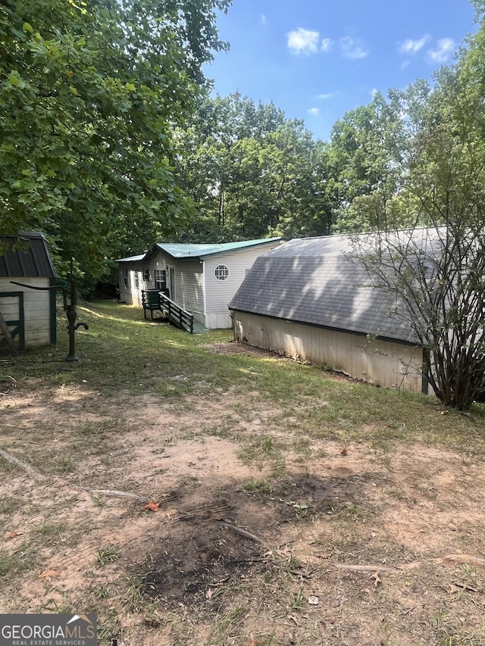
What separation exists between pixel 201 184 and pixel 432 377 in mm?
32037

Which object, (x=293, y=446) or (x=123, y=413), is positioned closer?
(x=293, y=446)

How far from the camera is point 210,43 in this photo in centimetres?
1470

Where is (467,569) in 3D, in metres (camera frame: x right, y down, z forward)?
(1.34, 1.47, 2.42)

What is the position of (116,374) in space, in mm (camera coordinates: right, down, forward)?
(-2256, 922, 7266)

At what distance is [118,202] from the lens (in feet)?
22.4

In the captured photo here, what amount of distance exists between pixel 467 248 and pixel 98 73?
571 cm

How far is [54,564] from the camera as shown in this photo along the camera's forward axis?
2.40 metres

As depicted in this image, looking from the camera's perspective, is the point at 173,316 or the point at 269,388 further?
the point at 173,316

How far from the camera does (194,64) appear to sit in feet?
45.3

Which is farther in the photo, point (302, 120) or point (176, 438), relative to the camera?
point (302, 120)

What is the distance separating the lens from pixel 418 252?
720cm

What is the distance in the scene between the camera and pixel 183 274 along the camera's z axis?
21281mm

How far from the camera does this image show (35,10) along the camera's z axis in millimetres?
5496

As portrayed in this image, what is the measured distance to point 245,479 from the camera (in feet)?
11.5

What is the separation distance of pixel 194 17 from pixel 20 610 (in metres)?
15.9

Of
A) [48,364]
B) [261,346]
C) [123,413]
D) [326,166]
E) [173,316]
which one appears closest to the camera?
[123,413]

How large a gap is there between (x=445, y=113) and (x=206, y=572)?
22.1ft

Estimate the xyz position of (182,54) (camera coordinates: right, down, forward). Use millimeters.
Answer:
(-1121, -5005, 7559)

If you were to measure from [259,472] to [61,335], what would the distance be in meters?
8.60

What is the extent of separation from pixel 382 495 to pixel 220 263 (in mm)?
16605

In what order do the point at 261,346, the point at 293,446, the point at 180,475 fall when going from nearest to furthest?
the point at 180,475 → the point at 293,446 → the point at 261,346

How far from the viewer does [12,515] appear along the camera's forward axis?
2900 mm
